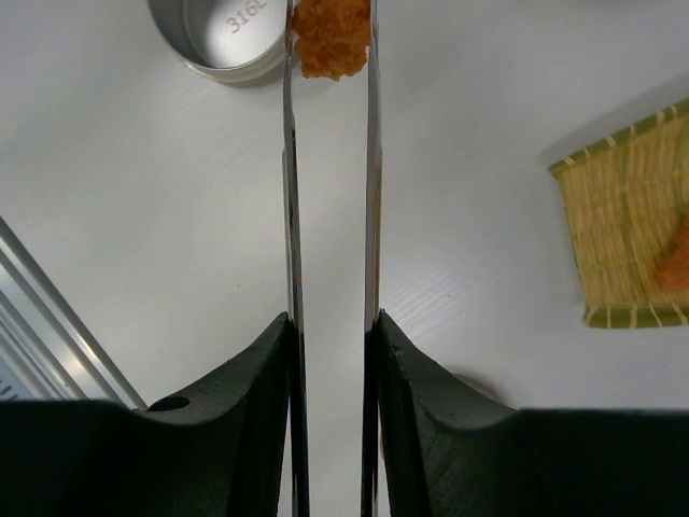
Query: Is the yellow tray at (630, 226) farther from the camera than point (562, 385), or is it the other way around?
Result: Of the yellow tray at (630, 226) and point (562, 385), the camera is farther from point (562, 385).
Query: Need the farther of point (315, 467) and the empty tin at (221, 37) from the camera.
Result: Comparing the empty tin at (221, 37) and point (315, 467), the more distant object is point (315, 467).
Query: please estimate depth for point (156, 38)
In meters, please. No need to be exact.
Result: The depth of point (156, 38) is 0.34 metres.
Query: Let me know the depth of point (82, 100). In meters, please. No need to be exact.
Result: The camera is separated from point (82, 100) by 0.36 metres.
